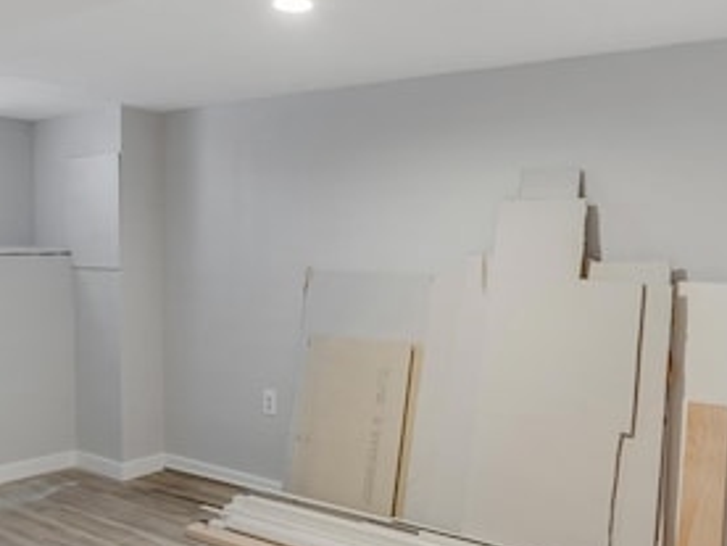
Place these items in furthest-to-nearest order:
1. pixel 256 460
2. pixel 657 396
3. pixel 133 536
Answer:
pixel 256 460 > pixel 133 536 > pixel 657 396

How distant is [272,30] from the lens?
3.23 metres

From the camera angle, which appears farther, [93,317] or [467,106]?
[93,317]

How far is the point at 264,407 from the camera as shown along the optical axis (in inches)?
182

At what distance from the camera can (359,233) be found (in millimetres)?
4301

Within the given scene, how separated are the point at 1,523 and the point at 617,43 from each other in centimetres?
363

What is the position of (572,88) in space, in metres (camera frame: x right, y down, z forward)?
(0.89, -0.78, 3.65)

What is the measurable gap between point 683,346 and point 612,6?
1.33 meters

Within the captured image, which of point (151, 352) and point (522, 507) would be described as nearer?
point (522, 507)

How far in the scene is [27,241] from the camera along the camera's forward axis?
544 cm

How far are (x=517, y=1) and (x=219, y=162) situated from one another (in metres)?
2.42

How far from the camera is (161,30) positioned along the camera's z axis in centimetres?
322

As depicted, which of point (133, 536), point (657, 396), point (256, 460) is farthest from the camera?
point (256, 460)

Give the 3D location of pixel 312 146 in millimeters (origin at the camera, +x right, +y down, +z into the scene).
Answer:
(-281, -663, 4460)

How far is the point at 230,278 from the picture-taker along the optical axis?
4.80 m

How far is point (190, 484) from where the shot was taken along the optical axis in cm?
476

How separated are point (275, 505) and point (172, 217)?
1.93m

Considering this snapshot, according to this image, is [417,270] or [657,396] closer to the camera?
[657,396]

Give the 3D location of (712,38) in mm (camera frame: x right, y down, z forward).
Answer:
(1327, -886, 3286)

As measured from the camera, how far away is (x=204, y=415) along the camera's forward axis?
491 cm

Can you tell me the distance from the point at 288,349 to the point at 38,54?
193cm

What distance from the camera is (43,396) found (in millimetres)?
4963

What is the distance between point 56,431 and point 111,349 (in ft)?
2.22
